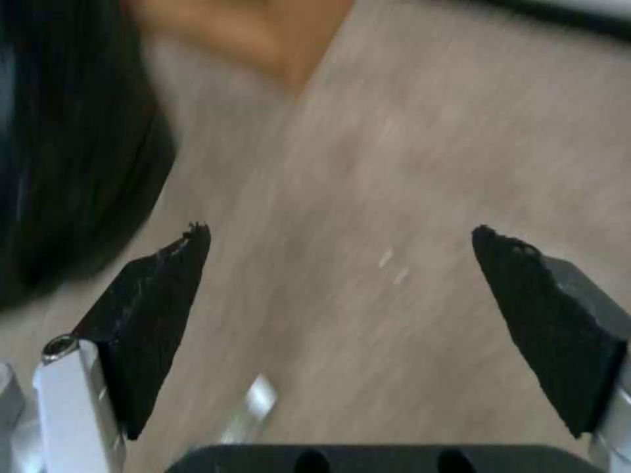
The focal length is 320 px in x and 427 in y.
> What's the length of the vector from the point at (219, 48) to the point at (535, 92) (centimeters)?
approximately 57.5 centimeters
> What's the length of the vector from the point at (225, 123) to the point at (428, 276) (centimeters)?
approximately 39.2 centimeters
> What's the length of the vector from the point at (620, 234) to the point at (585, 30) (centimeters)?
approximately 30.8 centimeters
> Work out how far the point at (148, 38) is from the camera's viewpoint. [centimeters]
approximately 67.2 centimeters
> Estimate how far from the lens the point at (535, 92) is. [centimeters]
approximately 52.7 centimeters
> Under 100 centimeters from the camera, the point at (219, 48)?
yes
